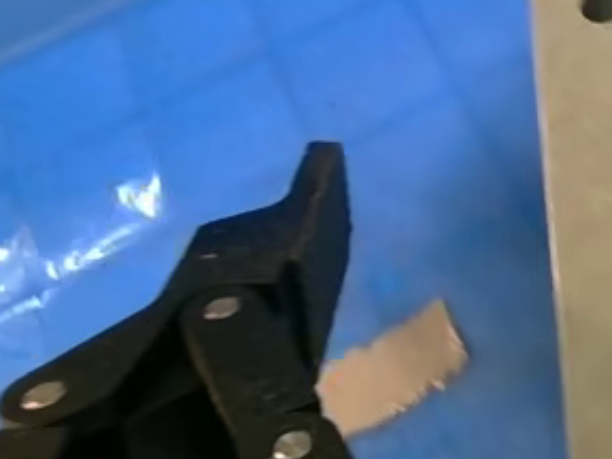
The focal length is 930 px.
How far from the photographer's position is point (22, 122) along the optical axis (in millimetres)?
272

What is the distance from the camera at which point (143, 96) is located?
0.261 meters

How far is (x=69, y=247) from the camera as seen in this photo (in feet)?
0.806

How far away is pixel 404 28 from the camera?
0.788ft
